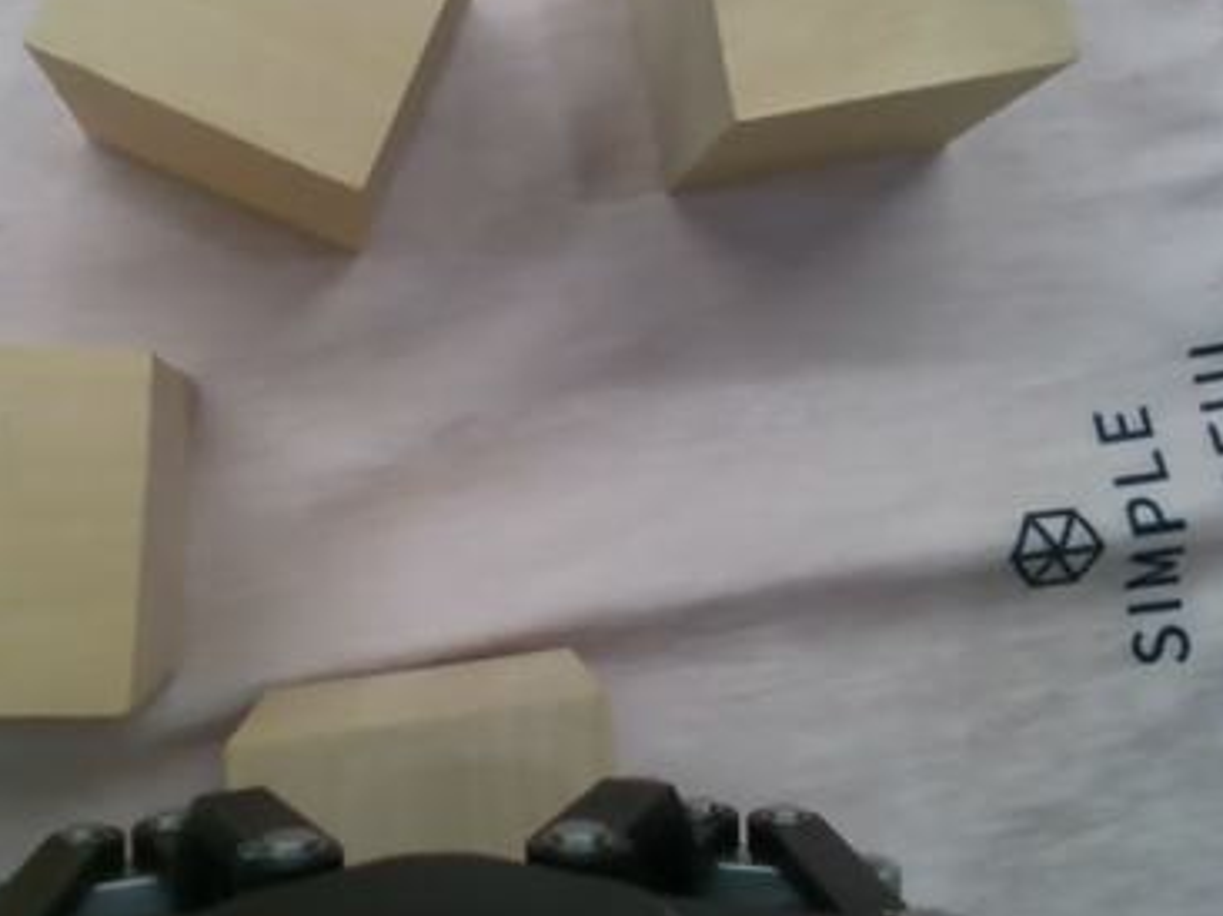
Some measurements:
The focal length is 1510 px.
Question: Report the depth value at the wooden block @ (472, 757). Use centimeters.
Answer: ~24.3 centimeters

